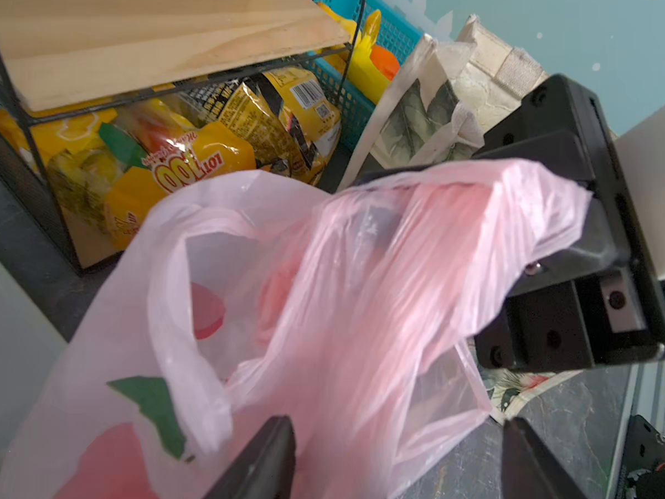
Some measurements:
measured depth of the spot at (536, 330):
5 inches
range to the spot at (76, 246):
14 inches
the spot at (477, 314) z distance from camera:
3 inches
estimated 3D distance, the spot at (76, 246) to the spot at (490, 79):
16 inches
sensor-to-spot at (0, 182) distance:
15 inches
the spot at (144, 133) depth (from camera):
14 inches
the spot at (156, 40) distance to camera:
12 inches
camera range to the spot at (490, 79):
14 inches
